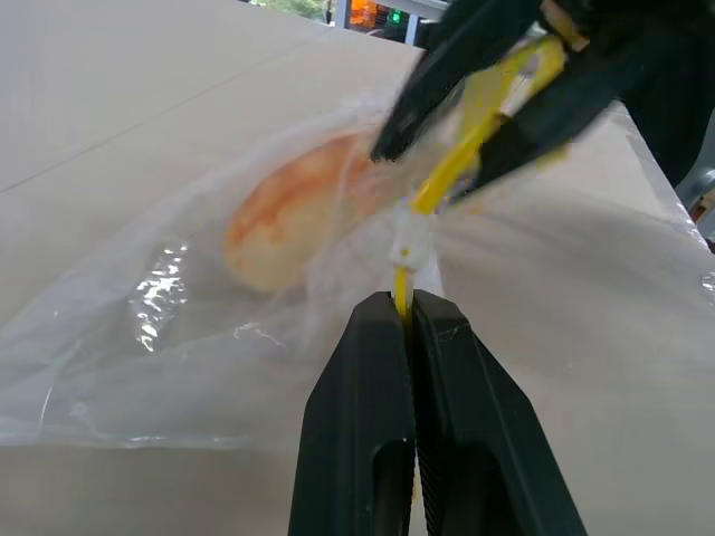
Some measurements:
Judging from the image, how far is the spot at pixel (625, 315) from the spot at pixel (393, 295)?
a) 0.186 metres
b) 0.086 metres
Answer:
a)
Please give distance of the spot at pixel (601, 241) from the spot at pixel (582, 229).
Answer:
0.014 metres
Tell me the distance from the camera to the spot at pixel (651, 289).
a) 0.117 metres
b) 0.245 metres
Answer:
b)
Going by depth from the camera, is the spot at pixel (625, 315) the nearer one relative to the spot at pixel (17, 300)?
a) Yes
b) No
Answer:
b)
